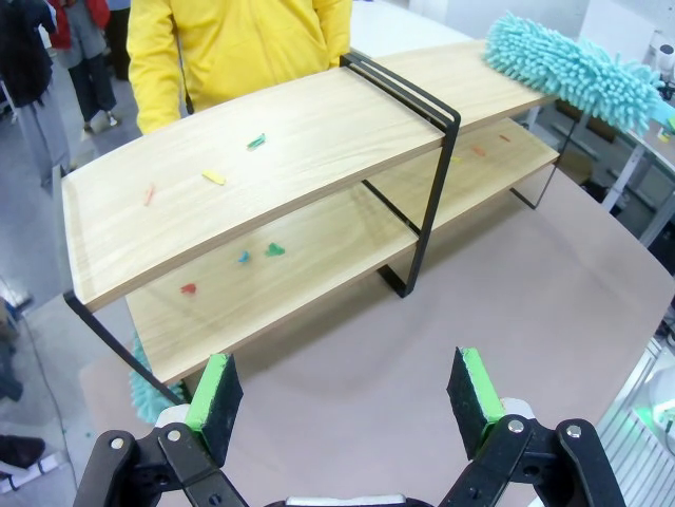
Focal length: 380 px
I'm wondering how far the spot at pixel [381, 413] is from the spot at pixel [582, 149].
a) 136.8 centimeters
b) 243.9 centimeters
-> b) 243.9 centimeters
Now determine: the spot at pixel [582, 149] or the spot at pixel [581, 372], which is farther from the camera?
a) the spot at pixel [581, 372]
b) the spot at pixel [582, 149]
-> b) the spot at pixel [582, 149]
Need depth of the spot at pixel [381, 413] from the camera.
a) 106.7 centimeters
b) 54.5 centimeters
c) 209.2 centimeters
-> b) 54.5 centimeters
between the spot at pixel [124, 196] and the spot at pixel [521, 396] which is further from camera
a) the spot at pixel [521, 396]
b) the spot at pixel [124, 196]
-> a) the spot at pixel [521, 396]
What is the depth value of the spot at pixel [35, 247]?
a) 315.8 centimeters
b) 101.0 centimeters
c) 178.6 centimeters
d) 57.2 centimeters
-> c) 178.6 centimeters
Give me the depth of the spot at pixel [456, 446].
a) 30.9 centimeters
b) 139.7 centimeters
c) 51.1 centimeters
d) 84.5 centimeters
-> c) 51.1 centimeters
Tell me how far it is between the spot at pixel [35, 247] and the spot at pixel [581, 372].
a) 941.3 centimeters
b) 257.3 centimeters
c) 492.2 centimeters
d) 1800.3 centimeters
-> b) 257.3 centimeters
